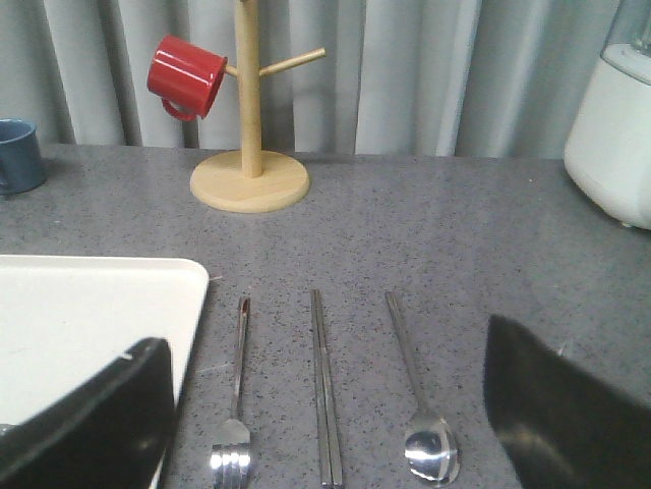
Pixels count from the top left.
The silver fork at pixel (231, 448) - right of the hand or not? No
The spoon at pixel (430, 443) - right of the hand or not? Yes
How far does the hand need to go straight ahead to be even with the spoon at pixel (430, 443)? 17.4 centimetres ahead.
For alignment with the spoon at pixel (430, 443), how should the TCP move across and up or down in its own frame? Shift 7.0 centimetres to the right and 18.4 centimetres down.
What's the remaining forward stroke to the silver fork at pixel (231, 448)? Roughly 16.4 centimetres.
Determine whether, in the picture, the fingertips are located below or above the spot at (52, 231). The fingertips appear below the spot at (52, 231) in the picture.
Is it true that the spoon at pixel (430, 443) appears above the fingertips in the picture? No.
